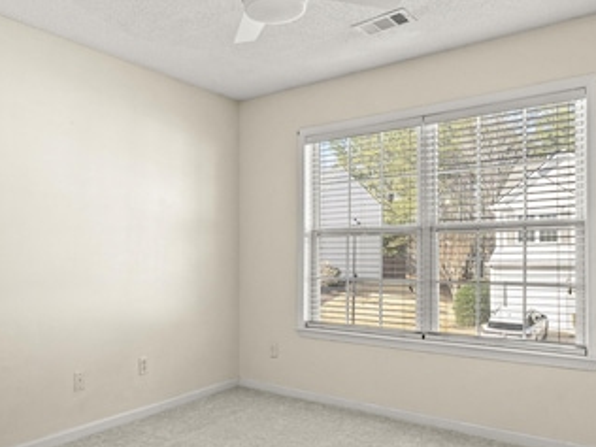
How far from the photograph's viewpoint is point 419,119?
4033 mm

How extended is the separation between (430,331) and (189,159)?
2308 millimetres

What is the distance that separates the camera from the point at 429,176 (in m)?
4.01

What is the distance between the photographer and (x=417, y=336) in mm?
3963

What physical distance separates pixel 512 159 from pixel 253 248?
2.20 metres

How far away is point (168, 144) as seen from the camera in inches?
167

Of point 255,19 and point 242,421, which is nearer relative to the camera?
point 255,19

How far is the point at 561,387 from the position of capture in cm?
336

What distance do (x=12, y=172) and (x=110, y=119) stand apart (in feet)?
2.81

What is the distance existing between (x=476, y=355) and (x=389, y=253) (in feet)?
3.21

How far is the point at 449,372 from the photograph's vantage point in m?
3.76

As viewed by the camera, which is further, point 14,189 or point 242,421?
point 242,421

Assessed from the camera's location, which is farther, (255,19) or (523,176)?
(523,176)

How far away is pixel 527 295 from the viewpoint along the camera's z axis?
359cm

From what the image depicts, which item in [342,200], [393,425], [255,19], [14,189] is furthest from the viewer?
[342,200]

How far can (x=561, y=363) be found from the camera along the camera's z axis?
11.0 feet

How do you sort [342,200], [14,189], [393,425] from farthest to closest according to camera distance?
[342,200] > [393,425] > [14,189]

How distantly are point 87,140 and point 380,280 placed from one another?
7.78 ft

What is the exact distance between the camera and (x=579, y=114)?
11.4 feet

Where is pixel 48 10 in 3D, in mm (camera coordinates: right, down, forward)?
(-1436, -1210, 3087)

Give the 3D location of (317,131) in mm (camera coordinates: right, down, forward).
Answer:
(143, -739, 4509)

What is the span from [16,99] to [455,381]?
336 cm

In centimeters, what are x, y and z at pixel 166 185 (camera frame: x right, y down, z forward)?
(-104, -29, 420)
